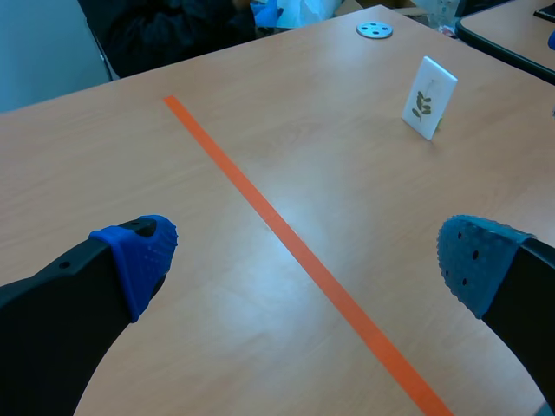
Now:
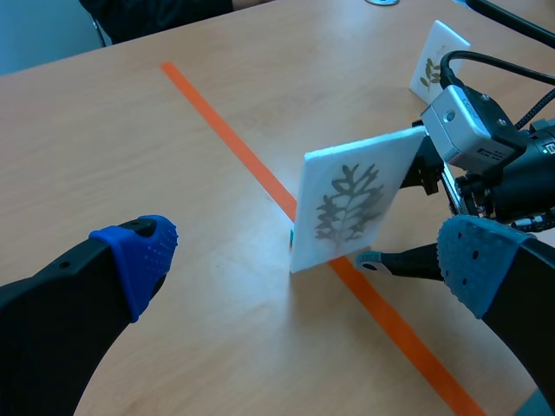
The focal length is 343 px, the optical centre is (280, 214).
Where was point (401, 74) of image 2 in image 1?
[394, 105]
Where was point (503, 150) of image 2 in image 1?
moved
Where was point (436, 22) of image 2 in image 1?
[425, 58]
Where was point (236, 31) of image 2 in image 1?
[236, 65]
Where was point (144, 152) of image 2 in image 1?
[147, 183]
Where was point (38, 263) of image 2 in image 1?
hidden
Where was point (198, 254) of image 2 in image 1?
[198, 284]
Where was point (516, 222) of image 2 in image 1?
hidden
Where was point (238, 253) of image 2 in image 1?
[237, 283]
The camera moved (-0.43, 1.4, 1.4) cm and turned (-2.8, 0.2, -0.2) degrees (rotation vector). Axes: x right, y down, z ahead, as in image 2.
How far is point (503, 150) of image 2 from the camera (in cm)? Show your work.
Match in image 1: it moved, so can't triangulate
Estimated depth ~ 19.1 cm
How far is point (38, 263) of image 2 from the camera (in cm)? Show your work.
Match in image 1: hidden, so can't triangulate
Estimated depth ~ 31.9 cm
